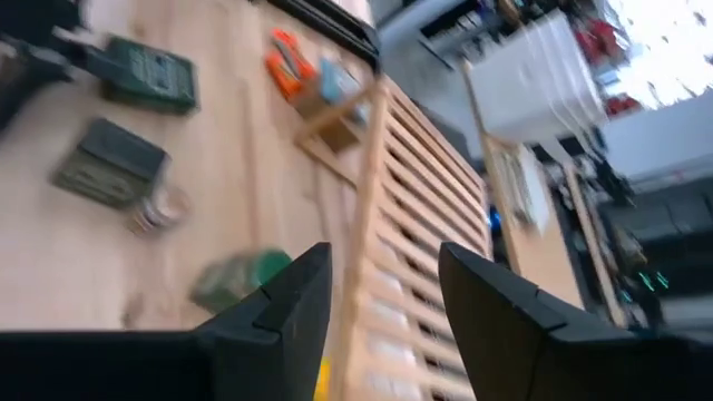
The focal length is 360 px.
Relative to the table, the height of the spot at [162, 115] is 0.0 centimeters.
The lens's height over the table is 35.4 centimeters.
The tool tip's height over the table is 29.0 centimeters.
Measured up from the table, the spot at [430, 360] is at 16.7 centimeters.
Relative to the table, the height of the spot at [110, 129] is 8.0 centimeters.
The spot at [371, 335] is 16.9 centimeters above the table.
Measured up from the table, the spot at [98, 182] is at 3.3 centimeters.
